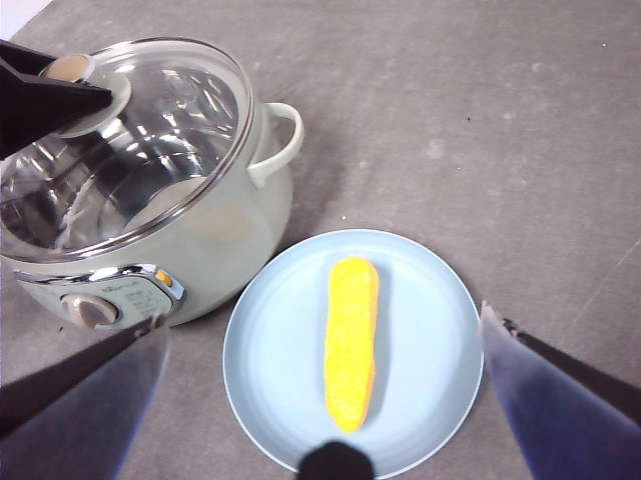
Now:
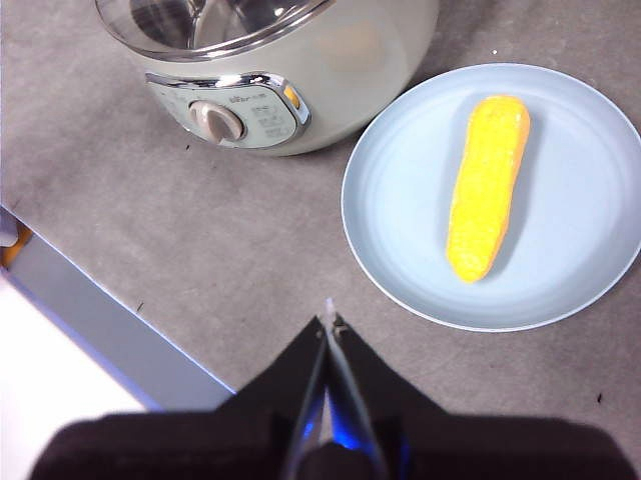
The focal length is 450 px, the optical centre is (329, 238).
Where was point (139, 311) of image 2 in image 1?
out of view
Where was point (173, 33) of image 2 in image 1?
[42, 228]
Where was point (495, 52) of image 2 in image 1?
[344, 218]
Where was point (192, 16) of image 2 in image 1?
[63, 211]
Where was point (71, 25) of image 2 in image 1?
out of view
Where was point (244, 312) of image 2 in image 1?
out of view
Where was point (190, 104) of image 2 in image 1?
[62, 297]
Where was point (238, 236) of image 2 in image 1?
hidden
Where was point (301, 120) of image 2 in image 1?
[177, 296]
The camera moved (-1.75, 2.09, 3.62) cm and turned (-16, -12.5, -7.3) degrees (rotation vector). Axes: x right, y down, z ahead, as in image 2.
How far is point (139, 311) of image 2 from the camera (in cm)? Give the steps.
In image 1: out of view, so can't triangulate
Depth by eye ≈ 38.8 cm
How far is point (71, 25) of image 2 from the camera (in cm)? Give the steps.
In image 1: out of view, so can't triangulate
Depth by eye ≈ 57.3 cm
